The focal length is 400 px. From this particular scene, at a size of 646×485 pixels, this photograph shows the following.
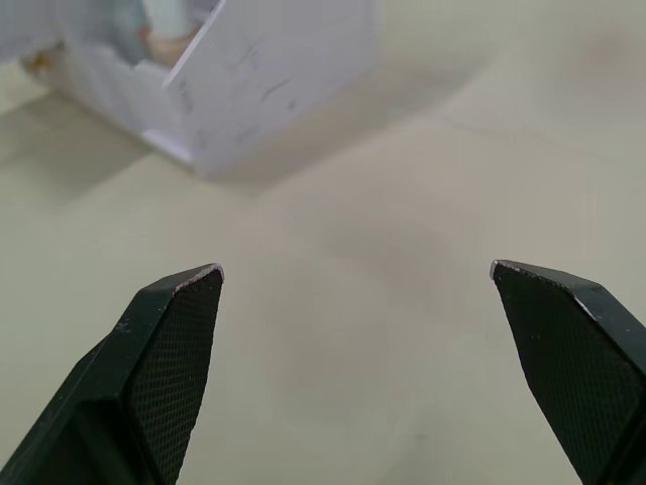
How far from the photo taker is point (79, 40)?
261 mm

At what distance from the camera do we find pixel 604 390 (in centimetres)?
6.3

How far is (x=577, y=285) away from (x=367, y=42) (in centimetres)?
29.5

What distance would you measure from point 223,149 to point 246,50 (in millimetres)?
61

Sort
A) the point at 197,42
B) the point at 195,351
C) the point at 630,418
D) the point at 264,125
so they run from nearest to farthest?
the point at 630,418 → the point at 195,351 → the point at 197,42 → the point at 264,125

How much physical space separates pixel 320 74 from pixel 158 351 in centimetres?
26.9

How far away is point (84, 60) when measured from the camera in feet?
0.886

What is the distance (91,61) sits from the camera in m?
0.271

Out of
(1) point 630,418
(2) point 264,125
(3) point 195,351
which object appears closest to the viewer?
(1) point 630,418

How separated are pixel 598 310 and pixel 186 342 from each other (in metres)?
0.075

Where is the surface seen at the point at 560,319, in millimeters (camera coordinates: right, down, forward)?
(45, 15, 75)

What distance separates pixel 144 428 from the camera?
6.0 cm

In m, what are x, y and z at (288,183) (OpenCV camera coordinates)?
(-0.022, -0.036, 0.254)

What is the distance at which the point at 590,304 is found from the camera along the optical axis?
70 mm

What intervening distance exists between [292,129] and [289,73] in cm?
3.9

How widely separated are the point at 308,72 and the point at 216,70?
8.0cm

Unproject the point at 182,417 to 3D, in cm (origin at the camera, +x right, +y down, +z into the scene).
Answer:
(-2.6, 3.3, 7.2)

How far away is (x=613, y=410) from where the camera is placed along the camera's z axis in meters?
0.061

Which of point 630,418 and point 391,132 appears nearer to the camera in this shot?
point 630,418

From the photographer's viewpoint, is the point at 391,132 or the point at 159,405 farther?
the point at 391,132

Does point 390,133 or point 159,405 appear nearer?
point 159,405

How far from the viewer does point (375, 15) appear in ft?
1.010

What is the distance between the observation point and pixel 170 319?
68 millimetres
